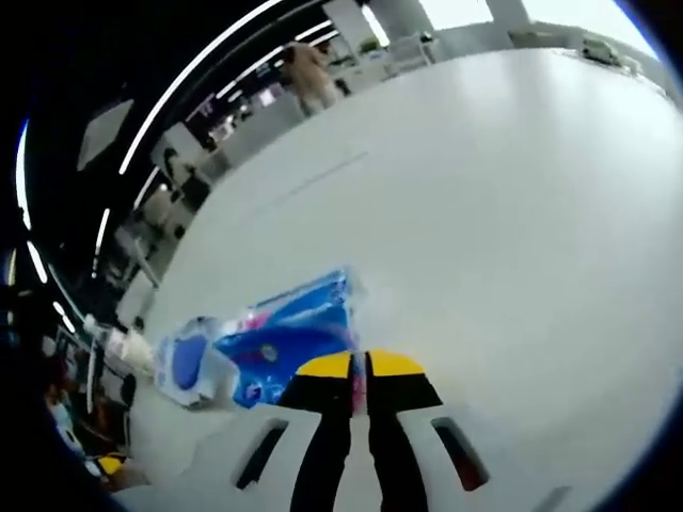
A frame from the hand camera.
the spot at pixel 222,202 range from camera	633 mm.
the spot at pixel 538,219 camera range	132 mm.
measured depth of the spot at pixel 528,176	157 mm.
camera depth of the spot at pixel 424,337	132 mm.
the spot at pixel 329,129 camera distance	519 mm.
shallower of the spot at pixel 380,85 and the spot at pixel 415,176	The spot at pixel 415,176.
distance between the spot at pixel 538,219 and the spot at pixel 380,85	766 mm.
